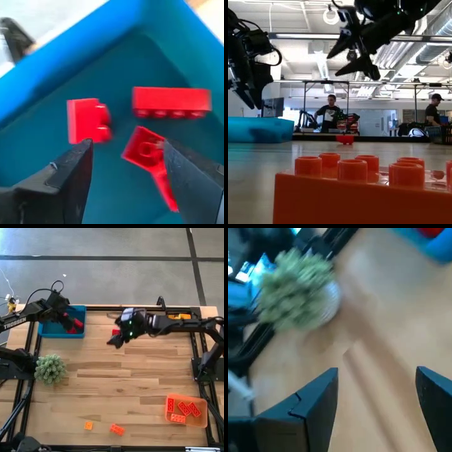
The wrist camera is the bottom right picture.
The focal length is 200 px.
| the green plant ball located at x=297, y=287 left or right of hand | left |
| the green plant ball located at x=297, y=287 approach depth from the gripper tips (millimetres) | 236 |
